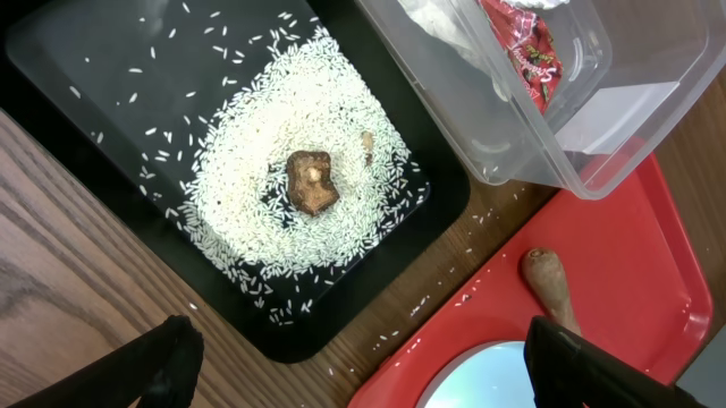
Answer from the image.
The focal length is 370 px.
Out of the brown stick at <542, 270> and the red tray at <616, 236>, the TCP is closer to the brown stick.
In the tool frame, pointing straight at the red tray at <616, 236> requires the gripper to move down.
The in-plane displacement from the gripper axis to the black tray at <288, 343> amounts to 5.2 cm left and 13.1 cm down.
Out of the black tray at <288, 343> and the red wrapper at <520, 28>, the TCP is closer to the black tray.
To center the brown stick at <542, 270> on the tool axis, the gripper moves 15.8 cm right and 12.0 cm down.
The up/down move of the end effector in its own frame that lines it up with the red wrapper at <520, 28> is 7.1 cm up.
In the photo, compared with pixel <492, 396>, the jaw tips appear higher.
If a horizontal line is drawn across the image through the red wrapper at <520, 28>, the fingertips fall below it.
